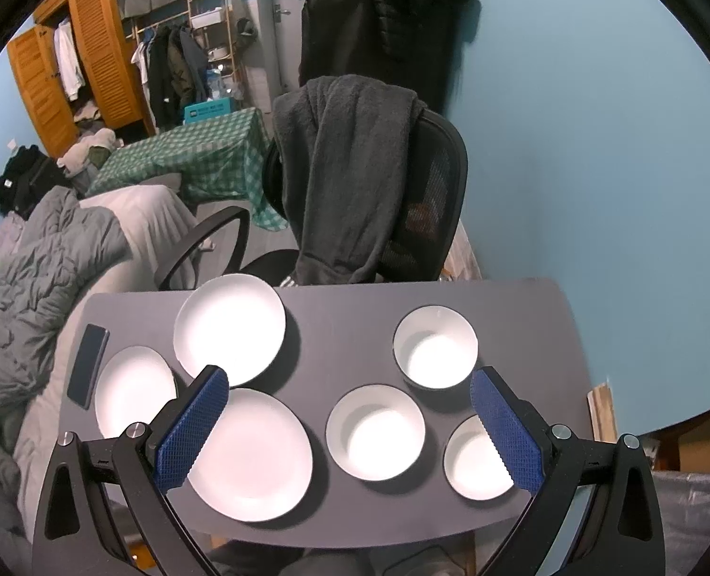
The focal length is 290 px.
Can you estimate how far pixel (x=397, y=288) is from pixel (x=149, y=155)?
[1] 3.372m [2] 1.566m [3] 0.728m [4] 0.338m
2
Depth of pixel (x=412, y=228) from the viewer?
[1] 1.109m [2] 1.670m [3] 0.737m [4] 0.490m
4
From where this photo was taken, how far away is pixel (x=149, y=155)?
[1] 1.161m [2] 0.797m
1
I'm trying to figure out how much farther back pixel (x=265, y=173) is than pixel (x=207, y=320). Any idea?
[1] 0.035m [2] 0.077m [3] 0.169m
3
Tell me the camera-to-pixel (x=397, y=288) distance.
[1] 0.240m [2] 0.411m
2
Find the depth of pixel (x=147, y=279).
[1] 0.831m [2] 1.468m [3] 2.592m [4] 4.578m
1
